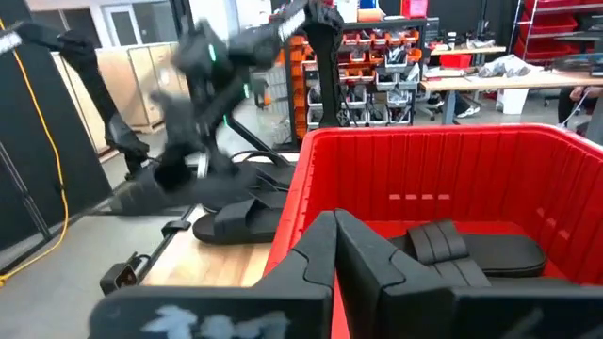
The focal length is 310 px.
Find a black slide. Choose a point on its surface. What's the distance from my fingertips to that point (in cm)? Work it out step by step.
Where the fingertips would meet: pixel (332, 223), depth ~ 10.9 cm
Black slide: pixel (243, 224), depth ~ 58.9 cm
Ahead = object depth - fingertip depth = 58.9 - 10.9 = 48.0 cm
Right of the fingertips ~ -12.5 cm
Down from the fingertips ~ 8.4 cm
Straight-line distance = sqrt(ahead**2 + right**2 + down**2) = sqrt(48.0**2 + (-12.5)**2 + 8.4**2) = 50.3 cm
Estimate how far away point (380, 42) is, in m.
2.200
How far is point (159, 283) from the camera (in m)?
0.519
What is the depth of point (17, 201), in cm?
204.0
